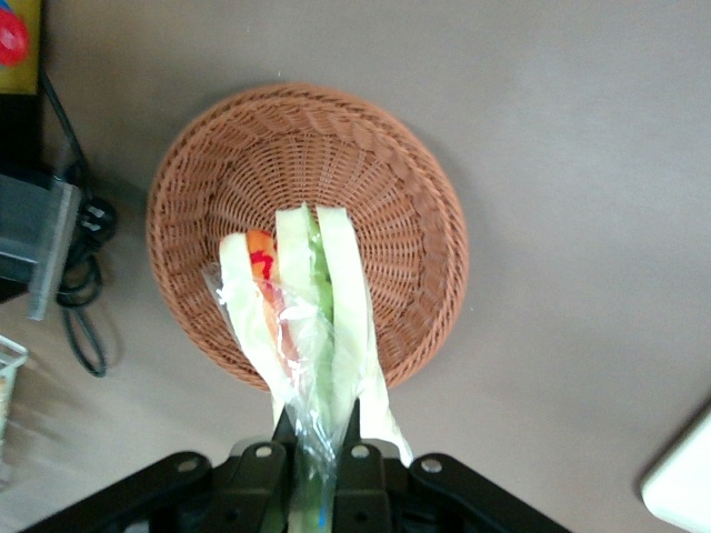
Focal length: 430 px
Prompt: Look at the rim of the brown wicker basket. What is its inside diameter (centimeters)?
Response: 26.7

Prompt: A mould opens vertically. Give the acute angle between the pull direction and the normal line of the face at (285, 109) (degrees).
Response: 60

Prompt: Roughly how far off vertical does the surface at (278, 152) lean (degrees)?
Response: 85

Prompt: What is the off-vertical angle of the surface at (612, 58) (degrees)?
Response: 90

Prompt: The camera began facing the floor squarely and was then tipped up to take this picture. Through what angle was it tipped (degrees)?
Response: 23

